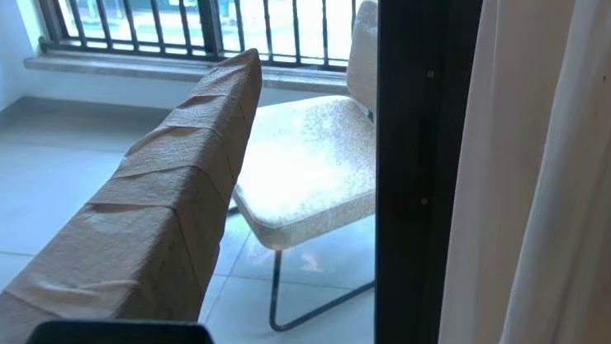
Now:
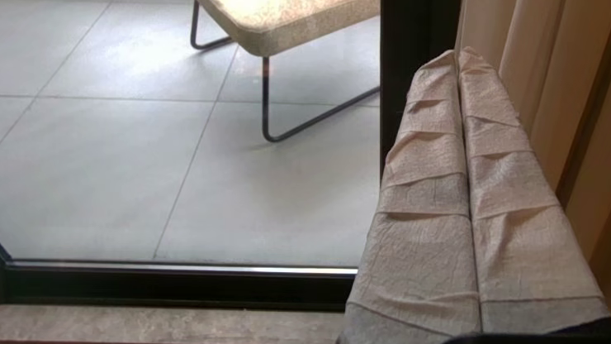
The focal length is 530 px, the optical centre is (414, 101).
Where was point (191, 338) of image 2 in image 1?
out of view
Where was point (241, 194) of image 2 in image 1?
out of view
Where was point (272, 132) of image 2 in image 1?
[279, 321]
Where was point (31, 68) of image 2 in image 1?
[58, 224]
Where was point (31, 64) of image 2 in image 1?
[59, 220]
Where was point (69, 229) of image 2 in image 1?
out of view
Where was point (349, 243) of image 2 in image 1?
out of view
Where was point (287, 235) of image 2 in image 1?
out of view
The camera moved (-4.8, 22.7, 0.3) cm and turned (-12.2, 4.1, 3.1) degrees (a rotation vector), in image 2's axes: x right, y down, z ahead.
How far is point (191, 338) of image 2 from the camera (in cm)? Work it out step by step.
Match in image 1: out of view, so can't triangulate
Estimated depth ~ 116.3 cm
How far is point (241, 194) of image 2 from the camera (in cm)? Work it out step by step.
Match in image 1: out of view, so can't triangulate
Estimated depth ~ 148.4 cm
